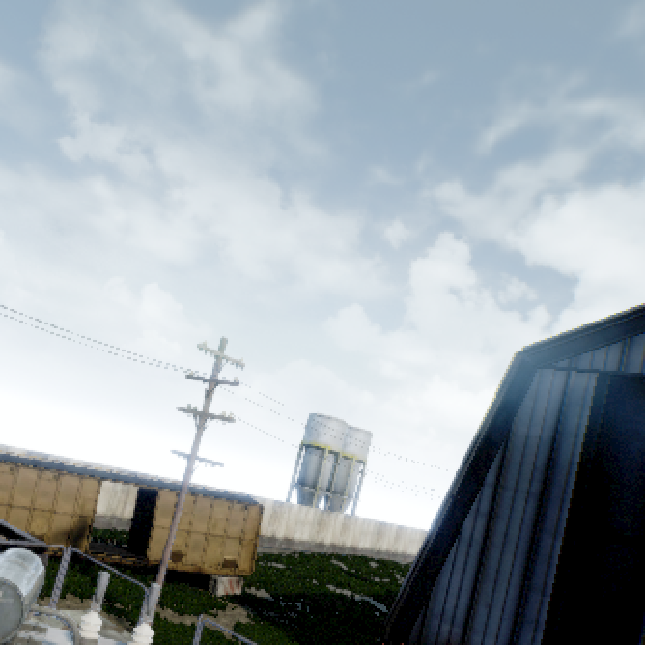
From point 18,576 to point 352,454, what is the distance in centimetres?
6276

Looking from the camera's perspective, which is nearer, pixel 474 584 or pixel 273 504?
pixel 474 584

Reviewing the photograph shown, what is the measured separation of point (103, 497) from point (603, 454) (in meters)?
25.6

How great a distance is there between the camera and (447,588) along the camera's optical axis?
19.3 m

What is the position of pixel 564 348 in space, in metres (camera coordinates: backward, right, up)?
(-20.26, 7.08, -1.00)

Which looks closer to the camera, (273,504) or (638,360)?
(638,360)

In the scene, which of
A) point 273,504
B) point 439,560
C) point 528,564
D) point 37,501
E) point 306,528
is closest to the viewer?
point 528,564

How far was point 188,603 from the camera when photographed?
2269 centimetres

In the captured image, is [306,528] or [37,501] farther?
[306,528]

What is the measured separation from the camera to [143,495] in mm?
27988

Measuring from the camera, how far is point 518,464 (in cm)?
1966

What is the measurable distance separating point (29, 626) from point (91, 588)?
48.4 ft

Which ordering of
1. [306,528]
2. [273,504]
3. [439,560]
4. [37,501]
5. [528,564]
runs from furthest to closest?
[306,528] → [273,504] → [37,501] → [439,560] → [528,564]

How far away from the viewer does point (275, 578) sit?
32.1 metres

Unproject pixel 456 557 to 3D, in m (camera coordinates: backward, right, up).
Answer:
(-19.51, 4.03, -7.45)

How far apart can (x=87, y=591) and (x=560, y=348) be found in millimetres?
17446

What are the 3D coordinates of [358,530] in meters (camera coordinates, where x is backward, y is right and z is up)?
(-57.41, 3.02, -19.80)

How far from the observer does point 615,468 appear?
61.8ft

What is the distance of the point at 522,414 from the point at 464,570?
16.8ft

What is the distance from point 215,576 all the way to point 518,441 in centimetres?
1455

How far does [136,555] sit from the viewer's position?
81.7 feet

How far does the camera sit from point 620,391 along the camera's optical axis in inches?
769

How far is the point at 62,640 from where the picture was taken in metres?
7.53
